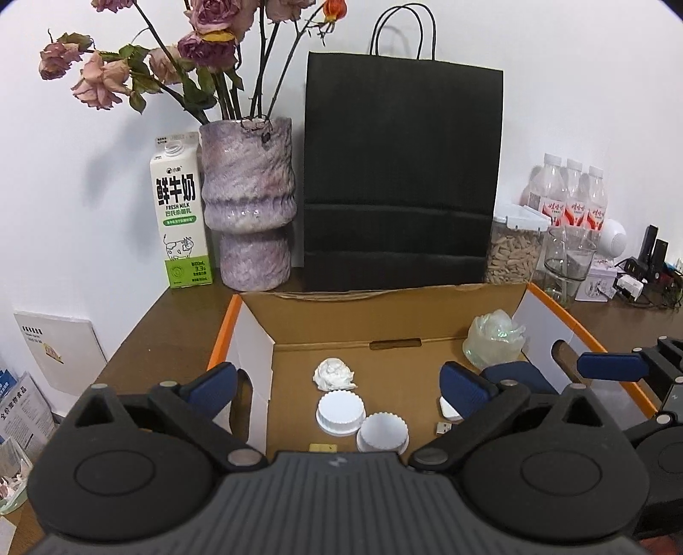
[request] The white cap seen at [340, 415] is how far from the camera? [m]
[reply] 0.241 meters
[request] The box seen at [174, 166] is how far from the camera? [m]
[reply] 0.382 meters
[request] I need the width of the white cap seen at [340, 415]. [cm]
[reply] 3.9 centimeters
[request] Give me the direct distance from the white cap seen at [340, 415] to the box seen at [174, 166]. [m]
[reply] 0.383 meters
